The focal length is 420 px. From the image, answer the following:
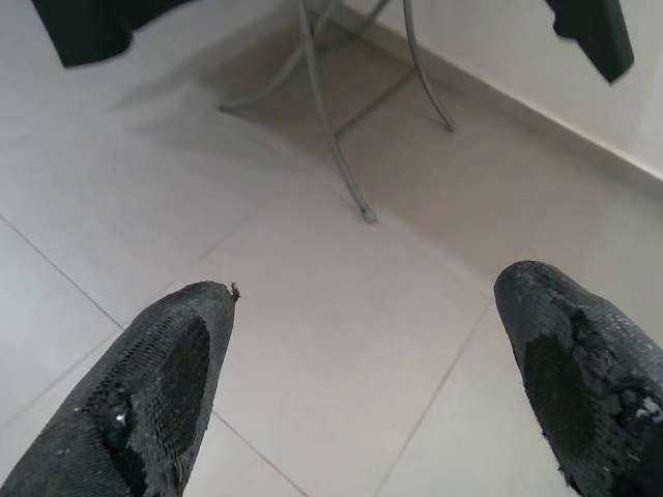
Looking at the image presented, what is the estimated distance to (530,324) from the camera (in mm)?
82

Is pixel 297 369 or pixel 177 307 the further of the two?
pixel 297 369

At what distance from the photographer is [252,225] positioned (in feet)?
3.202

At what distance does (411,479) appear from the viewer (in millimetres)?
777

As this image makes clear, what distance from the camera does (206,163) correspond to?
1048 millimetres

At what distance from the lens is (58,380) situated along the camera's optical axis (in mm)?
783

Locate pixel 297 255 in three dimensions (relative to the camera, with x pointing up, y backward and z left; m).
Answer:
(-0.025, -0.954, 0.077)

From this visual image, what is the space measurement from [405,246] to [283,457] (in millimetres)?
523

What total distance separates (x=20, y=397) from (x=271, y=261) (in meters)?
0.526

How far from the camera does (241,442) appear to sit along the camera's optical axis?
0.759 metres

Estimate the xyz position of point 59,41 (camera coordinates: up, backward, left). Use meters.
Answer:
(0.428, -0.883, 0.575)

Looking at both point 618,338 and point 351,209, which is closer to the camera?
point 618,338

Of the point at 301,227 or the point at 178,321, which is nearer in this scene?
the point at 178,321

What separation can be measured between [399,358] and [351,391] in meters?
0.124

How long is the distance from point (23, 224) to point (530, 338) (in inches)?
43.22

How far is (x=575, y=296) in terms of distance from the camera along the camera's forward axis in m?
0.074

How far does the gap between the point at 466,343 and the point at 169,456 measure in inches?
36.26

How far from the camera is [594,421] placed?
64mm

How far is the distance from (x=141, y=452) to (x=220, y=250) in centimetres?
90.2

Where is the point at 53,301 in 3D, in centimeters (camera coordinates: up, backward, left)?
(-11.8, -85.1, 56.8)

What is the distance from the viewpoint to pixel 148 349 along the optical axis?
67 millimetres
